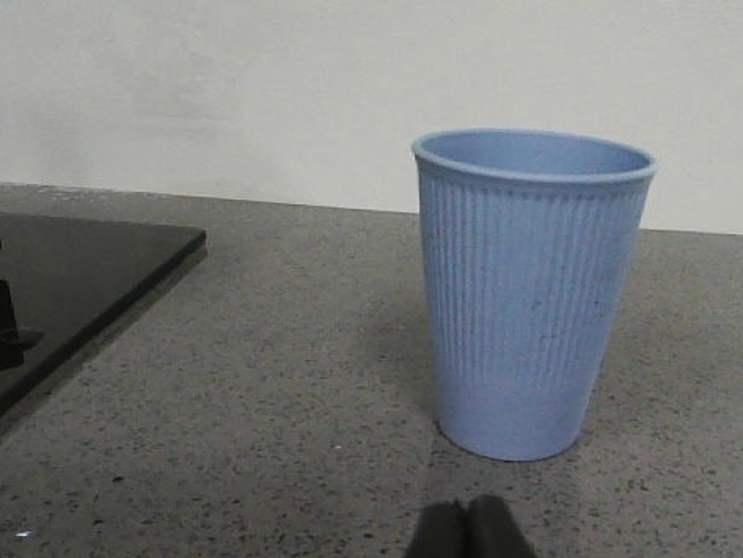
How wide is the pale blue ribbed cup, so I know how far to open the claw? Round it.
Around 7cm across.

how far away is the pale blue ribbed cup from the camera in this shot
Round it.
The pale blue ribbed cup sits about 24cm away.

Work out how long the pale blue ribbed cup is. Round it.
It comes to about 12cm.

